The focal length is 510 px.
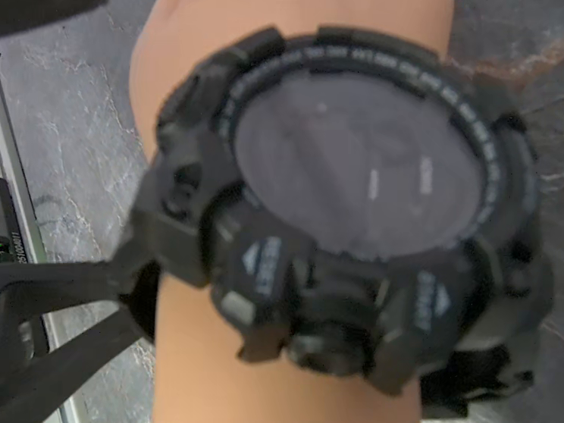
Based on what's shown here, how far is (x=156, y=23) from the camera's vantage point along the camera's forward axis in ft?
0.534

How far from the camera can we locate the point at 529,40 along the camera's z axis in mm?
160

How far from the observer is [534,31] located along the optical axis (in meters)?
0.160

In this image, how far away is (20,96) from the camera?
0.468 m

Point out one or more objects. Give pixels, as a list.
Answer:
- black watch (351, 186)

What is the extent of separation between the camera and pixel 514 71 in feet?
0.527

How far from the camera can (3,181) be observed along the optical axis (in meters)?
0.450
